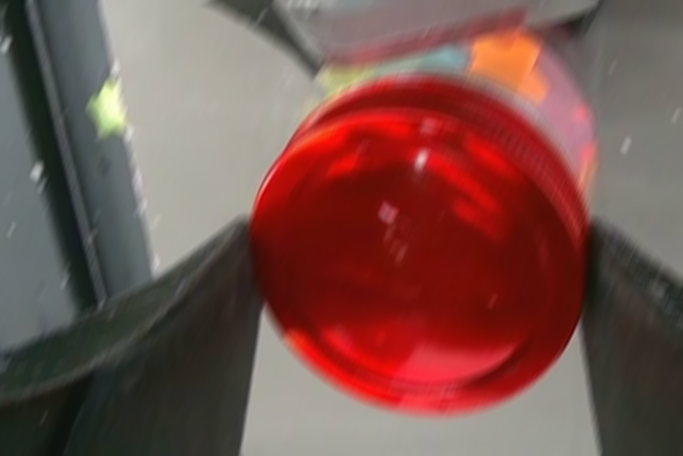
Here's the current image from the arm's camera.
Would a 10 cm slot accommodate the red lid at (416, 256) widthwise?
yes

